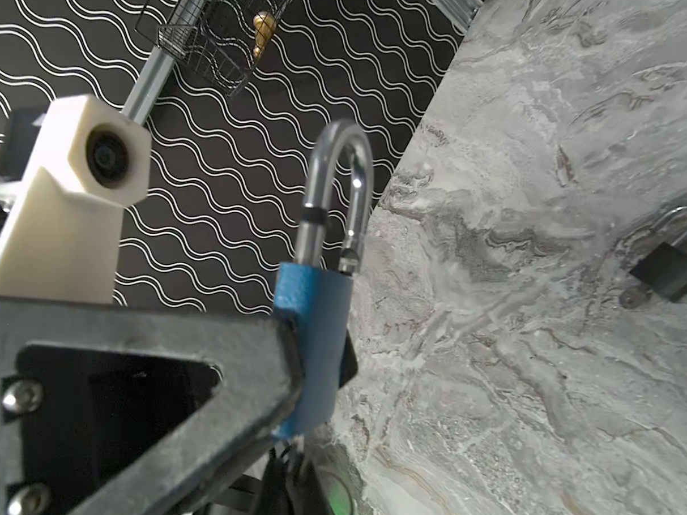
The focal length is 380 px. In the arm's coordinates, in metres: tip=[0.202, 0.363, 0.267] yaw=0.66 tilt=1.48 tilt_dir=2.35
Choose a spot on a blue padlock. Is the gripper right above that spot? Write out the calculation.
Blue padlock: at (311, 290)
Going straight down, the gripper lands at: (286, 480)
Offset right in the picture ≈ 0.038 m
Offset up in the picture ≈ 0.016 m
Picture right, in the arm's axes = (cos(yaw), sin(yaw)) = (cos(0.66), sin(0.66)) = (0.790, 0.613)
Picture up, in the arm's axes = (-sin(yaw), cos(yaw)) = (-0.613, 0.790)
Move = offset right · picture right + offset up · picture up = 0.038 · (0.790, 0.613) + 0.016 · (-0.613, 0.790) = (0.020, 0.036) m
Goal = tip + move = (0.202, 0.363) + (0.020, 0.036) = (0.222, 0.399) m
Length of the move = √(0.020² + 0.036²) = 0.041 m
Lined up (within 0.02 m)? 0.041 ≥ 0.02, so no
